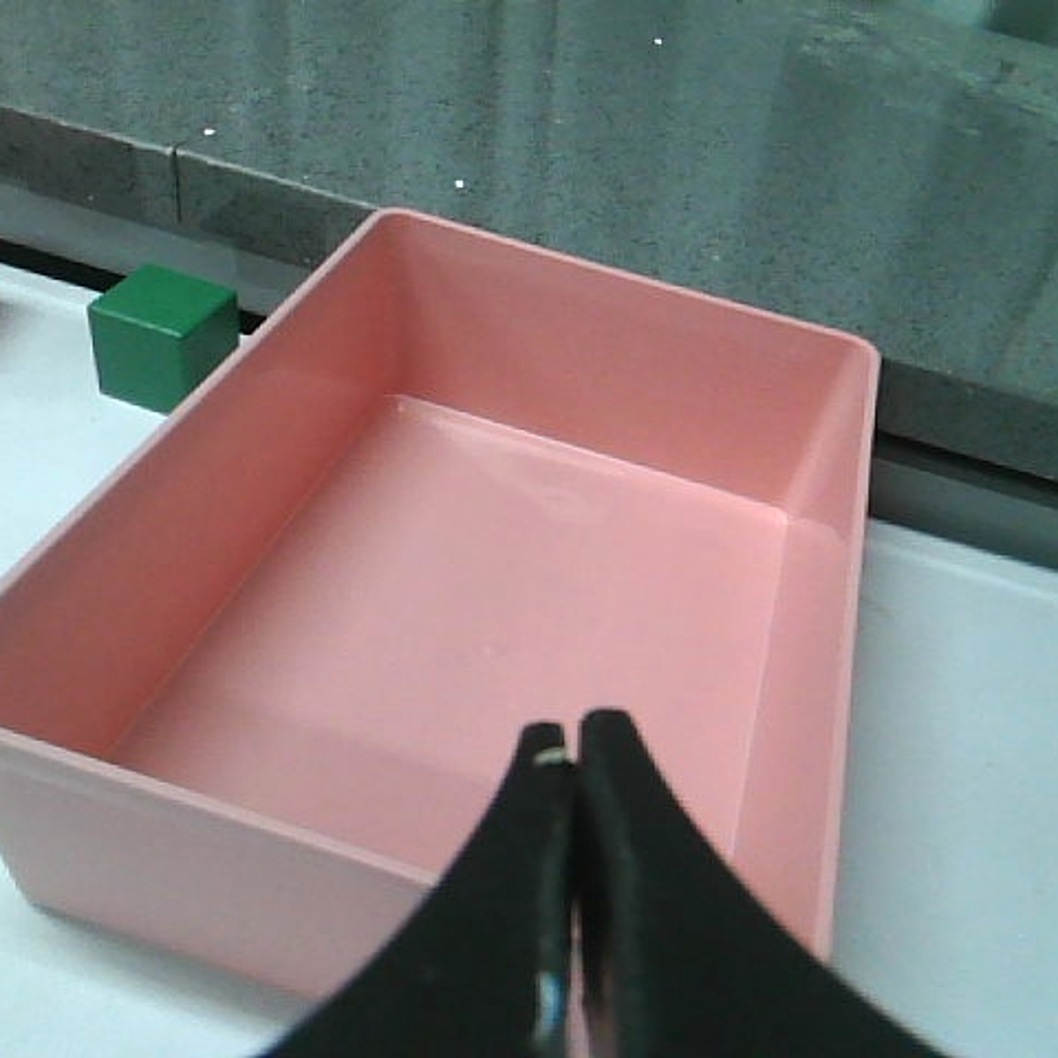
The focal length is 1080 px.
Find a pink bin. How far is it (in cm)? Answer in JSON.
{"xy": [501, 483], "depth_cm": 52.1}
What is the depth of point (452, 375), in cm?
54.7
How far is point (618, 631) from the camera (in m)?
0.46
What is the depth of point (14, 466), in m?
0.47
